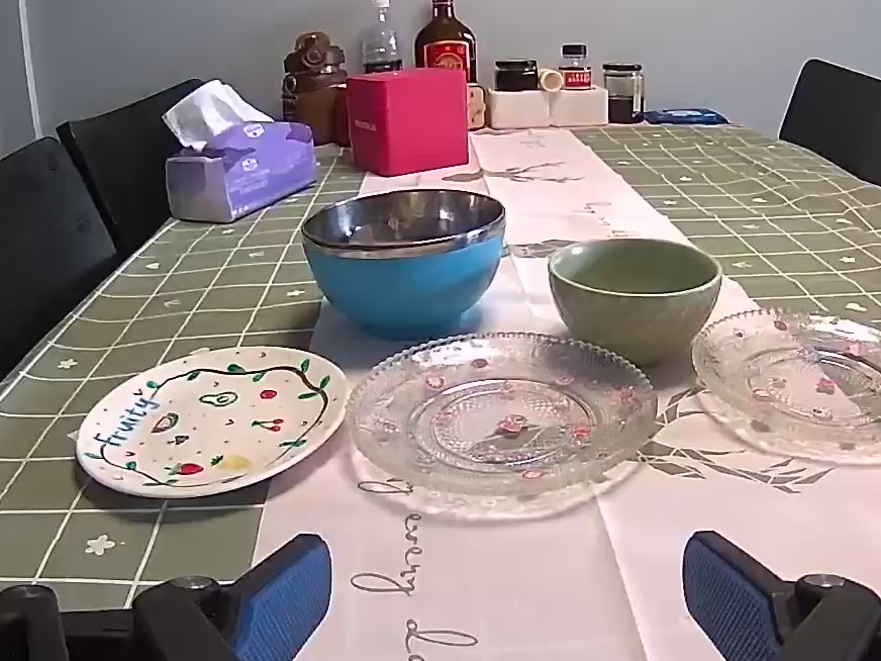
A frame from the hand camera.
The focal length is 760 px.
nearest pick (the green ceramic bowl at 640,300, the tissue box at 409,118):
The green ceramic bowl.
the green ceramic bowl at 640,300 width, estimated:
87 mm.
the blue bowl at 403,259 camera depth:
418 mm.
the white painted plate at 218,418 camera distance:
376 mm.
